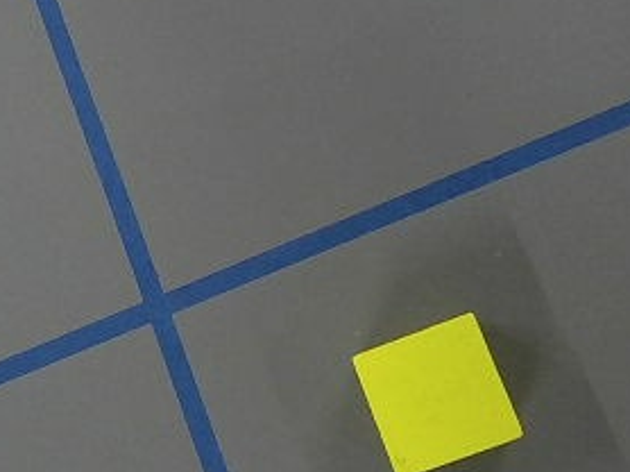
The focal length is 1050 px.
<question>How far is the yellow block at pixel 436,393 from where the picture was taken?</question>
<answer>15.8 inches</answer>
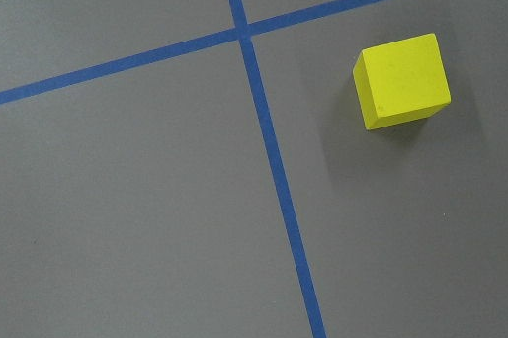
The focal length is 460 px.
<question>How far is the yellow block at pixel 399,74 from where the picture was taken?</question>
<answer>12.2 inches</answer>
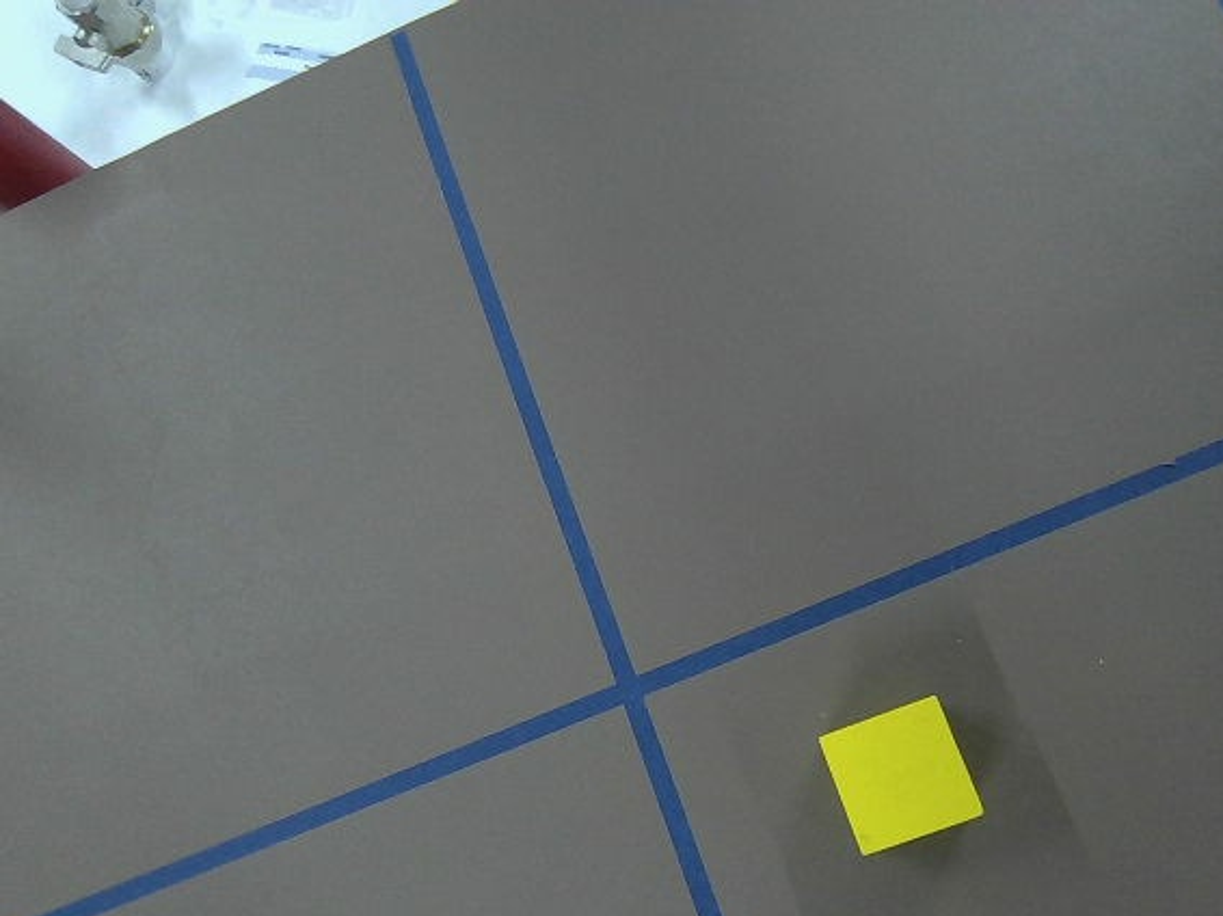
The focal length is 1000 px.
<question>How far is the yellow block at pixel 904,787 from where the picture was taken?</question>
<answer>15.6 inches</answer>
